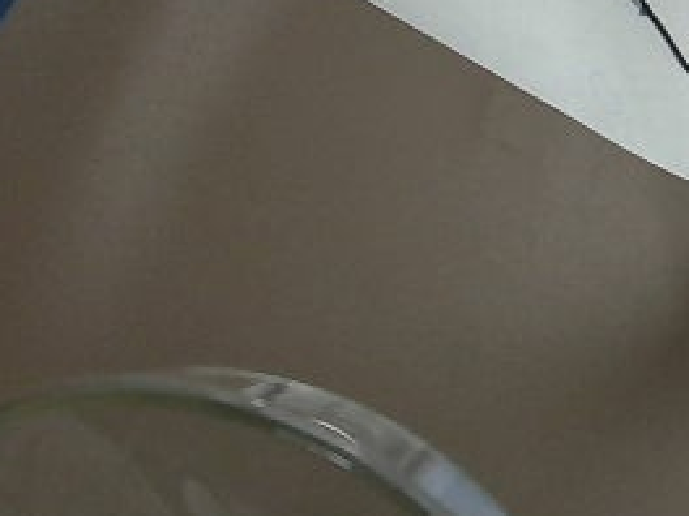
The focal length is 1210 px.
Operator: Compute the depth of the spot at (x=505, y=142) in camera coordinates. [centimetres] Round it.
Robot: About 56 centimetres
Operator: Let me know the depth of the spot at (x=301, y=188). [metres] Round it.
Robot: About 0.51 metres
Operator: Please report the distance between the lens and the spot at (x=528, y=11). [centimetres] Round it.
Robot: About 73 centimetres
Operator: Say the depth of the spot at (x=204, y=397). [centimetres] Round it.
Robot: About 26 centimetres
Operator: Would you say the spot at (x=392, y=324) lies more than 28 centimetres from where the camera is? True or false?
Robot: True
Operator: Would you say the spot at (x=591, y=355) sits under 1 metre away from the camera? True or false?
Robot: True
